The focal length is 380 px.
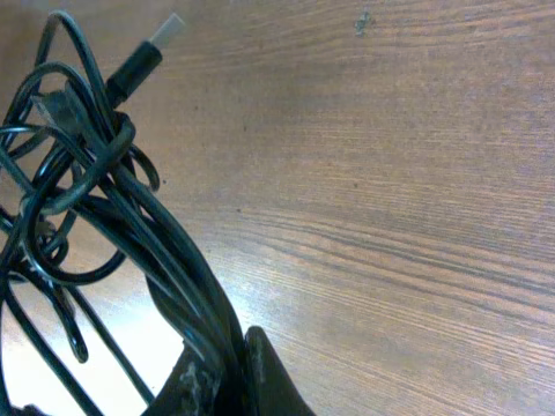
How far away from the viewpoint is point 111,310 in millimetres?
443

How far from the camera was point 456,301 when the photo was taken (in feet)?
0.839

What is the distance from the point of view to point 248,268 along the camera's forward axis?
34.0 centimetres

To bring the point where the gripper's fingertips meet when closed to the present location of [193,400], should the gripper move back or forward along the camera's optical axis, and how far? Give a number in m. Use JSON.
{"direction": "back", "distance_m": 0.037}

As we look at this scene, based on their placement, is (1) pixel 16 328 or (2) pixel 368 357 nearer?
(2) pixel 368 357

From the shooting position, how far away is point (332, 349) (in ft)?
0.976

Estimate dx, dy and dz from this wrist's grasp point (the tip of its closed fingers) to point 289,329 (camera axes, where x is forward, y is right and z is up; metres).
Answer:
(0.223, 0.019, -0.068)

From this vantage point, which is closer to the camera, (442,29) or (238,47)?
(442,29)

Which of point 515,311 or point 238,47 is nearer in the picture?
point 515,311

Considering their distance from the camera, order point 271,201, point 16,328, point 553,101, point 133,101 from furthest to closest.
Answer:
point 16,328, point 133,101, point 271,201, point 553,101

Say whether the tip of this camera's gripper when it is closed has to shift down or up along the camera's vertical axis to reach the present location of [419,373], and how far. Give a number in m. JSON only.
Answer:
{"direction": "down", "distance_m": 0.079}

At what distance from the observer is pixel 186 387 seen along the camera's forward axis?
0.200ft

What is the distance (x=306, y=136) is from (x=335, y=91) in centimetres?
4.1

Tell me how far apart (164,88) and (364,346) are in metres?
0.324

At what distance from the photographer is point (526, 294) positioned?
23.7 centimetres

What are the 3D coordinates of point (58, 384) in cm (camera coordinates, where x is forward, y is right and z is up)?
(50.2, -31.1, -25.1)

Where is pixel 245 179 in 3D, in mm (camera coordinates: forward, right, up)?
(344, -30, 26)

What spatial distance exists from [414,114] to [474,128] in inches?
1.53

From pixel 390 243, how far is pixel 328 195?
5.9 centimetres

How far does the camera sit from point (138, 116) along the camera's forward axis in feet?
1.399

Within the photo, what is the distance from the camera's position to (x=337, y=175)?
30.0 cm

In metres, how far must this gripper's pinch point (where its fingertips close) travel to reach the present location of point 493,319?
0.210

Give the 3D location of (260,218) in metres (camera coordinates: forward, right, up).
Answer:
(0.335, -0.016, -0.010)

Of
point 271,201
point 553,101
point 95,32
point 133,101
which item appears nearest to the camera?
point 553,101

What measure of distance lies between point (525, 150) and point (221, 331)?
0.766ft

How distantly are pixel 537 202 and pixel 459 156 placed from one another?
5.0 centimetres

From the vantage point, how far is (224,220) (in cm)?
35.5
